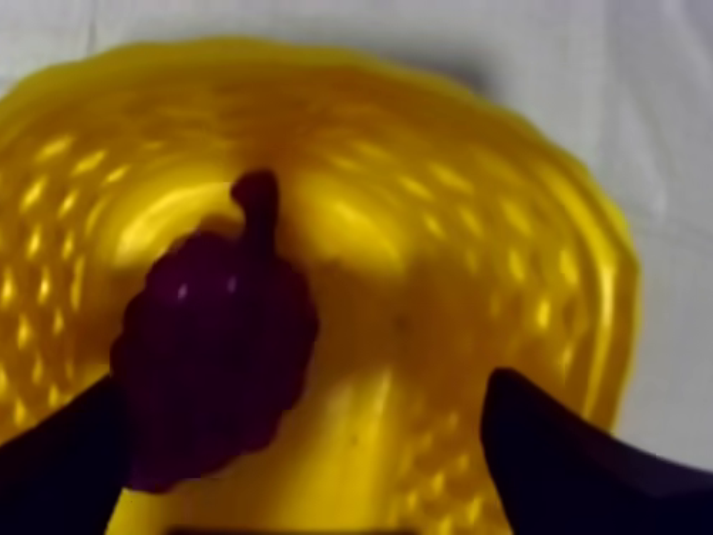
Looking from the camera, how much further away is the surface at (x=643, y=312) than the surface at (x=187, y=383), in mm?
83 millimeters
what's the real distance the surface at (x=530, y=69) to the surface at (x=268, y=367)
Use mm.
170 millimeters
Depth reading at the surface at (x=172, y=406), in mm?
170 millimeters
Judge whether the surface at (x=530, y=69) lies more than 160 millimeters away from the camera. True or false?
True
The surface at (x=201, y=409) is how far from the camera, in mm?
172 millimeters
